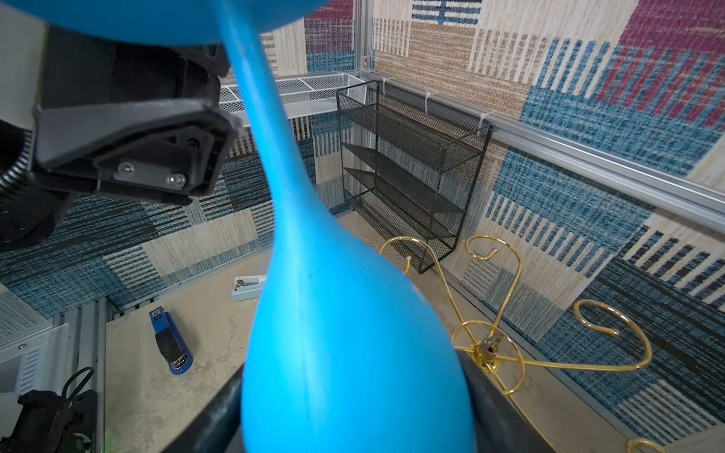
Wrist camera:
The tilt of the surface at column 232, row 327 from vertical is 90 deg.
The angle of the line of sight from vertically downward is 50 deg.
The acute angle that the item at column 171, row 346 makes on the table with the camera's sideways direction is 45 deg.
